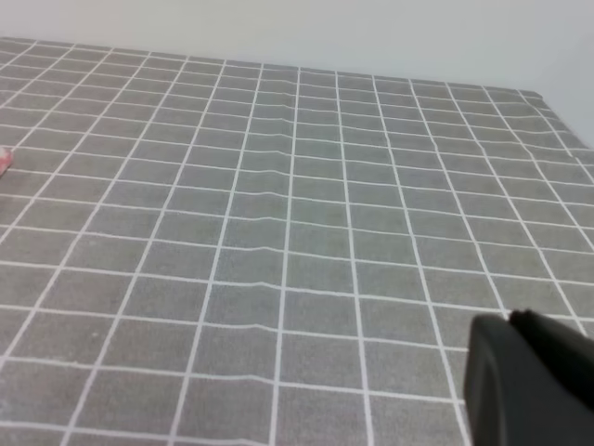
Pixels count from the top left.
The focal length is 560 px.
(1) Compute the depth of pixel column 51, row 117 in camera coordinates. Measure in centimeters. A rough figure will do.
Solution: 50
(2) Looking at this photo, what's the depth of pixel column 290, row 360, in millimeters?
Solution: 306
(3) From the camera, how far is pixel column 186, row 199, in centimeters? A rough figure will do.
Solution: 42
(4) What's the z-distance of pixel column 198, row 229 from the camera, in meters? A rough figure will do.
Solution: 0.39
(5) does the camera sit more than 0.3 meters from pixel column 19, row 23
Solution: Yes.
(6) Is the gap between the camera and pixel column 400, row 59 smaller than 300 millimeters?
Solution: No.
